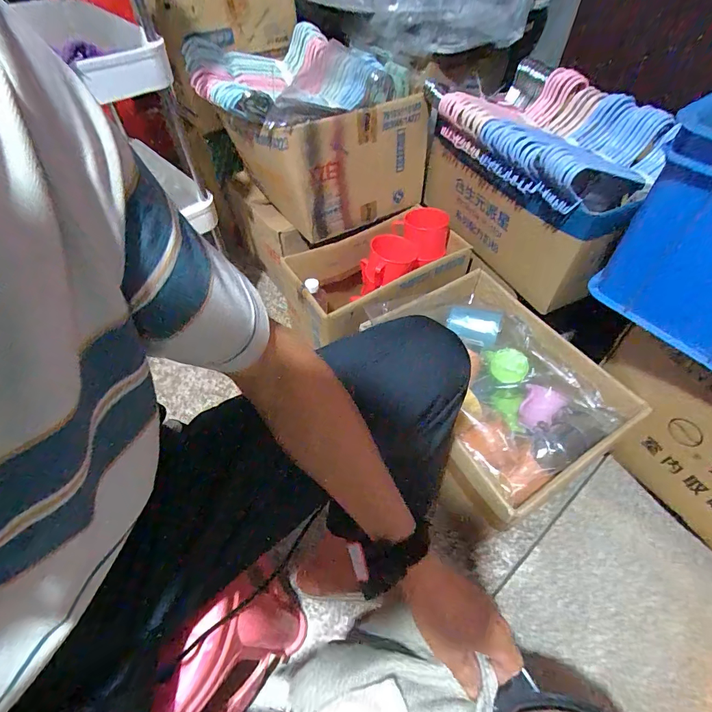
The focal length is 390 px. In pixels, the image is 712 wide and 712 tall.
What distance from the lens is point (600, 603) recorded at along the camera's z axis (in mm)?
635

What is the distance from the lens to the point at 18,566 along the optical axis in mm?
226

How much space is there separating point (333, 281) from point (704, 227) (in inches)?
26.70

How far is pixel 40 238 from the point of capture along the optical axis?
17.0cm

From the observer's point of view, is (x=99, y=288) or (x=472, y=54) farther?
(x=472, y=54)

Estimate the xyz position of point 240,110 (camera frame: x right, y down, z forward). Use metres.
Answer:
(-0.207, -0.441, 0.696)

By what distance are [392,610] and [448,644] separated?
13.0 centimetres

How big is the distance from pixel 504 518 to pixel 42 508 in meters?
0.533

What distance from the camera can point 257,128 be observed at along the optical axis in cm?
71.0

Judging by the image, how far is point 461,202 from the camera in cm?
87.3

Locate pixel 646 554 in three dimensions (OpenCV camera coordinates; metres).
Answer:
(0.506, 0.346, 0.675)

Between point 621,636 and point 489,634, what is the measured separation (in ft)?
1.433

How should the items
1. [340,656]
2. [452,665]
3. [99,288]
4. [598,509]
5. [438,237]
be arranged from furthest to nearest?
[438,237] → [598,509] → [340,656] → [452,665] → [99,288]

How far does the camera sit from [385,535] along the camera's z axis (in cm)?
35.5

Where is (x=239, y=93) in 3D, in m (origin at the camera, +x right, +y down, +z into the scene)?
(-0.200, -0.452, 0.667)

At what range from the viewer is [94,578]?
10.60 inches

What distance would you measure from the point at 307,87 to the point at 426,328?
70.6 centimetres

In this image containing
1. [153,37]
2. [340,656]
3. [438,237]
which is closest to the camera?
[340,656]

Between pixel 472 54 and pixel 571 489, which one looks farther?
pixel 472 54

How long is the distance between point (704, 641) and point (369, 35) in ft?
4.251

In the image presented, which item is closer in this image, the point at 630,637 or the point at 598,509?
the point at 630,637

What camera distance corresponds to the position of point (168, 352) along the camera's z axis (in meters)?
0.277

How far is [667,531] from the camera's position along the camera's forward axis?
0.699 meters
